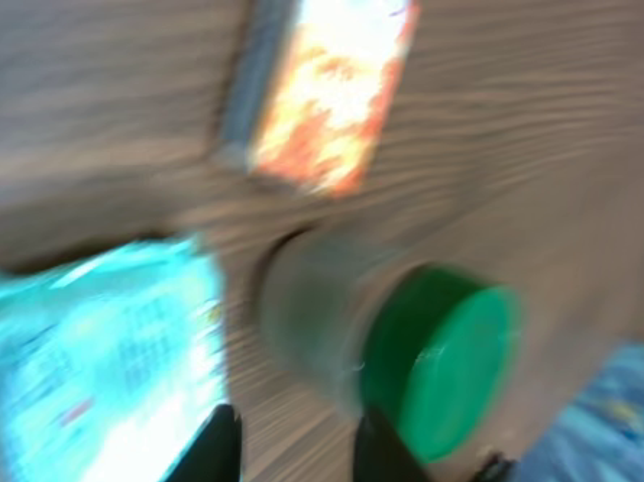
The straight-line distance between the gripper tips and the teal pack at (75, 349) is 2.7 inches.
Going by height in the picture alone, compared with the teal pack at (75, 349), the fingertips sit lower.
